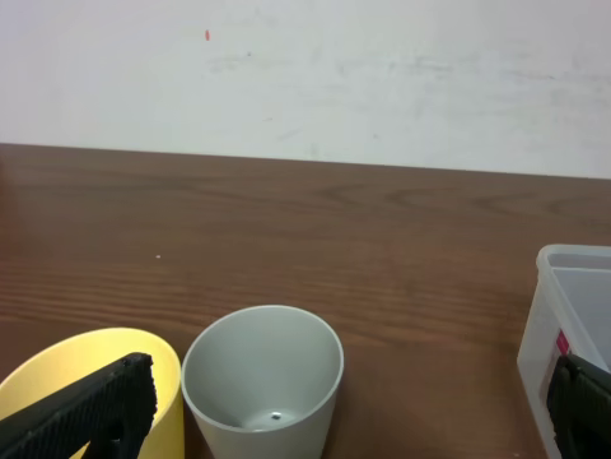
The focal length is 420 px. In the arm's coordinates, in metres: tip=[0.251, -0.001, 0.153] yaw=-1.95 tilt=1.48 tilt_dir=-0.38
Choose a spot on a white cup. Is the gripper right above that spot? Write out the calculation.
White cup: pixel (262, 364)
Where the gripper would land: below the picture
Error right in the picture ≈ -0.046 m
Error up in the picture ≈ 0.109 m
Picture right, in the arm's axes = (cos(yaw), sin(yaw)) = (cos(-1.95), sin(-1.95)) = (-0.370, -0.929)
Picture up, in the arm's axes = (-sin(yaw), cos(yaw)) = (0.929, -0.370)
Move = error right × picture right + error up × picture up = -0.046 × (-0.370, -0.929) + 0.109 × (0.929, -0.370) = (0.118, 0.002) m
Goal = tip + move = (0.251, -0.001) + (0.118, 0.002) = (0.369, 0.001) m
Length of the move = √(0.118² + 0.002²) = 0.118 m
Lined up (within 0.02 m)? 0.118 ≥ 0.02, so no
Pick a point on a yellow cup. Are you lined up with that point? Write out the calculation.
Yellow cup: pixel (84, 352)
Where the gripper would land: below the picture
Error right in the picture ≈ -0.132 m
Error up in the picture ≈ 0.084 m
Picture right, in the arm's axes = (cos(yaw), sin(yaw)) = (cos(-1.95), sin(-1.95)) = (-0.370, -0.929)
Picture up, in the arm's axes = (-sin(yaw), cos(yaw)) = (0.929, -0.370)
Move = error right × picture right + error up × picture up = -0.132 × (-0.370, -0.929) + 0.084 × (0.929, -0.370) = (0.127, 0.092) m
Goal = tip + move = (0.251, -0.001) + (0.127, 0.092) = (0.378, 0.091) m
Length of the move = √(0.127² + 0.092²) = 0.157 m
Lined up (within 0.02 m)? 0.157 ≥ 0.02, so no
